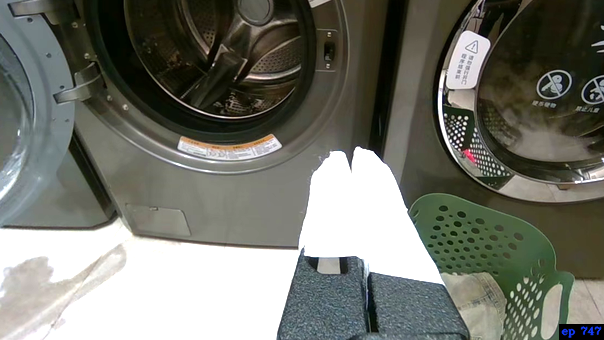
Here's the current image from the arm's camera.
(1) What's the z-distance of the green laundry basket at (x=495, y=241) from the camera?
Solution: That's 75.5 cm.
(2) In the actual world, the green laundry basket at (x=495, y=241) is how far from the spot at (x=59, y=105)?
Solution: Approximately 93.5 cm.
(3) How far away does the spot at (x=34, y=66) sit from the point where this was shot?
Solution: The spot at (x=34, y=66) sits about 66.8 cm away.
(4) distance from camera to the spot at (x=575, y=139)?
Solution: I'd say 68.2 cm.
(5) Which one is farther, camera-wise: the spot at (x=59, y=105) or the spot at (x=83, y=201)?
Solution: My answer is the spot at (x=83, y=201).
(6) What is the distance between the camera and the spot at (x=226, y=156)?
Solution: Roughly 86.1 cm.
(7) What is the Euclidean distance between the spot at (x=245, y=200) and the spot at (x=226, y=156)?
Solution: Straight line: 13.1 cm.
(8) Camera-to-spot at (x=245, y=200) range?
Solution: 92.4 cm or so.
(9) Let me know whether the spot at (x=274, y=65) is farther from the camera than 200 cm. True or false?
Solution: False
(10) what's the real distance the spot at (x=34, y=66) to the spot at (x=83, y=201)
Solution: roughly 47.7 cm
